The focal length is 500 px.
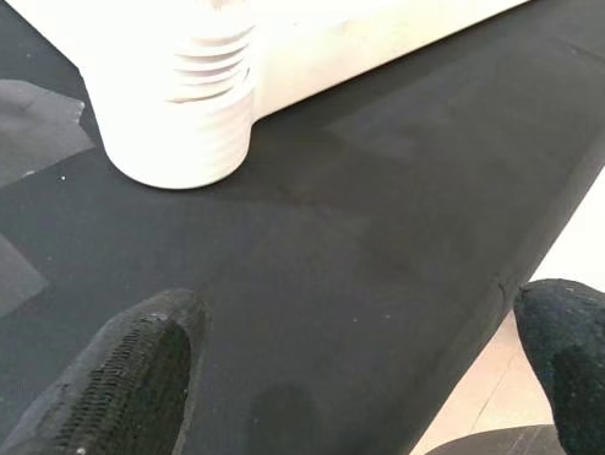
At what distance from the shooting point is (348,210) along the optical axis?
0.234 m

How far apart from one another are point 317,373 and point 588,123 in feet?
0.857

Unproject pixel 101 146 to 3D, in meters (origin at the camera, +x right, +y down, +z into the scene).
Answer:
(-0.089, -0.035, 0.230)

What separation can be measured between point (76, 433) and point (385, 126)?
241mm

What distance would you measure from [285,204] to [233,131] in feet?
0.131

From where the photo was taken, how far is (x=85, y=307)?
18.0 centimetres

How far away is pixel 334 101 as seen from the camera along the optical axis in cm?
28.2

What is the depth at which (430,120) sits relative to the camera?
290mm

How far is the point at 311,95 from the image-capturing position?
273mm

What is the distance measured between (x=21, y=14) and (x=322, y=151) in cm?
17.1

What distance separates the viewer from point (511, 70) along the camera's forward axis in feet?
1.133

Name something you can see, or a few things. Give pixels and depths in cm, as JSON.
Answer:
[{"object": "threaded corner socket", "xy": [183, 129], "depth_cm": 19.5}]

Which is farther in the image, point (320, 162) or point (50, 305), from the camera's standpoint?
point (320, 162)

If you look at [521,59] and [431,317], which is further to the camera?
[521,59]

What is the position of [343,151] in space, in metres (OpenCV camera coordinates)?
(0.021, -0.038, 0.258)

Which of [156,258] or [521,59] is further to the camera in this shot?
[521,59]

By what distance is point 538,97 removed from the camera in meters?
0.331

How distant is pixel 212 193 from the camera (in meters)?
0.224
